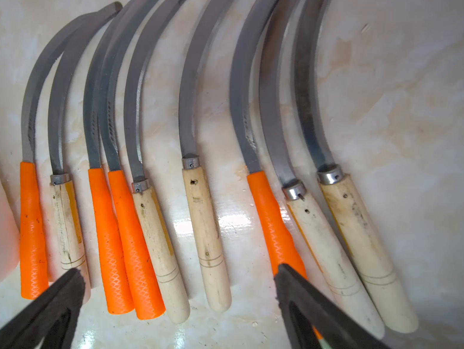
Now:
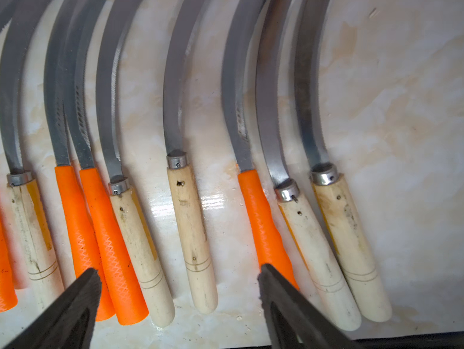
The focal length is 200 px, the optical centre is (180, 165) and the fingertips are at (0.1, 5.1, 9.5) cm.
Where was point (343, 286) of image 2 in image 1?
[360, 290]
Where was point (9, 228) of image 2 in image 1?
[47, 224]
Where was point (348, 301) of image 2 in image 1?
[367, 306]
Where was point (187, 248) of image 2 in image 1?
[201, 243]
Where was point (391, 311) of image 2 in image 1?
[417, 321]
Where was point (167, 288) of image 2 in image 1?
[182, 285]
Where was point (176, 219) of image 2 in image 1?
[190, 216]
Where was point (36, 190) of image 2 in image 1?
[72, 189]
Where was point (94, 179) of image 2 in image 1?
[119, 179]
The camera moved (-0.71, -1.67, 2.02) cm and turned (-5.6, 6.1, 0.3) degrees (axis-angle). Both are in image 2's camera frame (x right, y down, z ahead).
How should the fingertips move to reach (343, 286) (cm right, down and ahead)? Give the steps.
Match in image 1: (360, 290)
Lens distortion: small
With the camera's turn undone = (360, 290) rotated by (5.6, -6.1, -0.3) degrees = (318, 255)
Parallax in y = 255 - 286 = -31 px
Pixels from centre = 255 - 165 = 90 px
Depth = (focal length * move down - pixels from centre * move ahead) / parallax = (200 * (-1.67) - 90 * 2.02) / (-31) = (-334 - 181.8) / (-31) = -515.8 / (-31) = 16.6 cm
Right of the camera ~ 13.7 cm
Down from the camera ~ 9.4 cm
From the fingertips = (right, down, depth) - fingertips = (13.7, 9.4, 16.6) - (0.1, 5.1, 9.5) = (13.6, 4.3, 7.1) cm
If I closed now, would that point be between the fingertips? no
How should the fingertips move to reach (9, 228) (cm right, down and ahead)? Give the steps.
Match in image 1: (47, 224)
Lens distortion: small
With the camera's turn undone = (47, 224) rotated by (5.6, -6.1, -0.3) degrees = (18, 208)
Parallax in y = 208 - 228 = -20 px
Pixels from centre = 208 - 165 = 43 px
Depth = (focal length * move down - pixels from centre * move ahead) / parallax = (200 * (-1.67) - 43 * 2.02) / (-20) = (-334 - 86.86) / (-20) = -420.86 / (-20) = 21.0 cm
Right of the camera ~ -17.9 cm
Down from the camera ~ 6.2 cm
From the fingertips = (right, down, depth) - fingertips = (-17.9, 6.2, 21.0) - (0.1, 5.1, 9.5) = (-18.0, 1.1, 11.5) cm
If I closed now, would that point be between the fingertips? no
